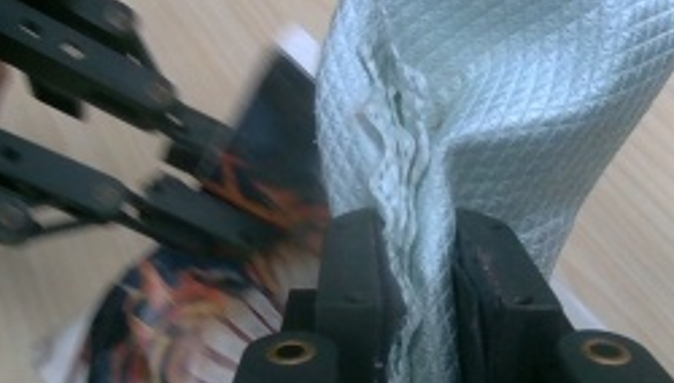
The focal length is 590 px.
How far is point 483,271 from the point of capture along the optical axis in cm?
7.9

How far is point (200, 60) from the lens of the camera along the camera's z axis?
0.30m

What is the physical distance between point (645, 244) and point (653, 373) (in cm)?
19.6

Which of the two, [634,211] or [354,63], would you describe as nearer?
[354,63]

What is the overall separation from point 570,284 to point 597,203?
0.133 ft

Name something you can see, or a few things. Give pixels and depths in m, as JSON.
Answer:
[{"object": "cloth", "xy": [489, 68], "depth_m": 0.097}]

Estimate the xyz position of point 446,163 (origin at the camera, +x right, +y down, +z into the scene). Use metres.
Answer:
(0.017, -0.004, 0.093)

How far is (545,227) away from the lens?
0.325 feet

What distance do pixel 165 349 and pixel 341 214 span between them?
4.81 inches

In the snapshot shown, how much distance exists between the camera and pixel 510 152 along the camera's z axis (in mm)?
91

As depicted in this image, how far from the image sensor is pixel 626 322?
21.9 centimetres

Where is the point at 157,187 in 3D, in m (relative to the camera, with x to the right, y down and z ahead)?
(-0.047, -0.001, 0.155)

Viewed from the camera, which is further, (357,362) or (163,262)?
(163,262)

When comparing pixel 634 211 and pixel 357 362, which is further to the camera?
pixel 634 211

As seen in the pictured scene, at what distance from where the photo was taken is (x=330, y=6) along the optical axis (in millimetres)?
311

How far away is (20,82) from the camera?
296 mm

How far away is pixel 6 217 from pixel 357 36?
0.314 ft

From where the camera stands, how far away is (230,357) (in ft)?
0.62
